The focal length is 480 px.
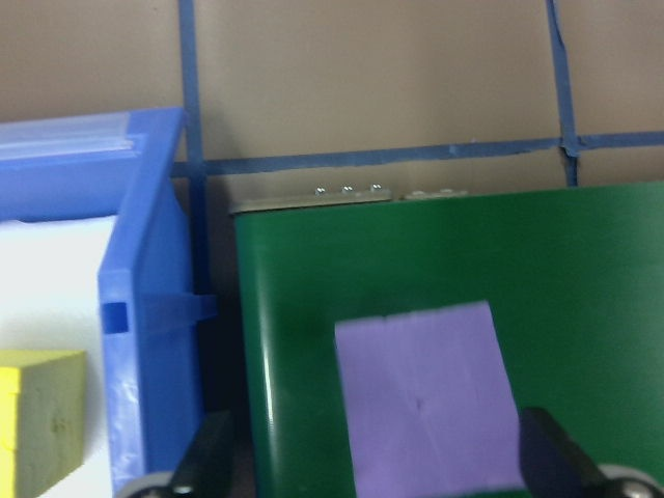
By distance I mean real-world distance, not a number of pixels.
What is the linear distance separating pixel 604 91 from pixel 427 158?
122mm

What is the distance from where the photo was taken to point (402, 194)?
302 mm

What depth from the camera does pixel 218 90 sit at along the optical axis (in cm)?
30.0

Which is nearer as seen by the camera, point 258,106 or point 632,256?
point 632,256

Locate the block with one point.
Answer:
(426,404)

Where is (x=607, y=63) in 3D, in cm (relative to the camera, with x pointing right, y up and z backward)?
(17.4, 11.9, -30.7)

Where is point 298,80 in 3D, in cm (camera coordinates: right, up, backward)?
(-2.4, 10.6, -30.1)

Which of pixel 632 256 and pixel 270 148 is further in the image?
pixel 270 148

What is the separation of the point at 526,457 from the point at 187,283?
20.5 cm

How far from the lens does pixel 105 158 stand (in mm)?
233

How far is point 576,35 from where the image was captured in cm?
30.7

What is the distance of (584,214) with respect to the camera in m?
0.240

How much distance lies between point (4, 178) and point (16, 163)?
0.054 feet

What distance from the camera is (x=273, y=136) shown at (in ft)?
0.984

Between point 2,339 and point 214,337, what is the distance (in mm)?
124

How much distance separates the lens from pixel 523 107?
30.5 cm

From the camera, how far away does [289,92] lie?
30.1 centimetres
